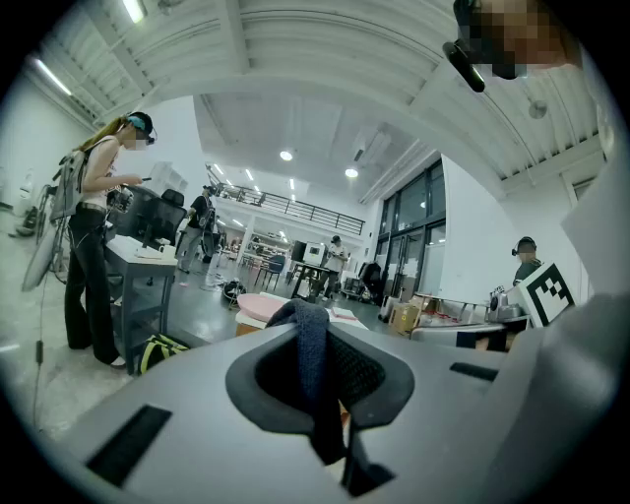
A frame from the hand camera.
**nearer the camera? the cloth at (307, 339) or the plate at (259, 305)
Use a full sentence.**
Of the cloth at (307, 339) and the plate at (259, 305), the one in front from the camera's view is the cloth.

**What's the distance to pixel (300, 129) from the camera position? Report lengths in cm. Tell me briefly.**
The camera depth at pixel (300, 129) is 422 cm.

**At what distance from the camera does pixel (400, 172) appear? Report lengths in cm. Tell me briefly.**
Along the camera's viewing axis, pixel (400, 172) is 463 cm out.

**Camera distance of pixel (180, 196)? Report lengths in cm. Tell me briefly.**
The camera depth at pixel (180, 196) is 170 cm.

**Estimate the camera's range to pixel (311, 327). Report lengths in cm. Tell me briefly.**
Pixel (311, 327) has a depth from the camera of 9 cm.

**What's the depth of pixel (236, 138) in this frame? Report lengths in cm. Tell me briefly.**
Along the camera's viewing axis, pixel (236, 138) is 468 cm out.

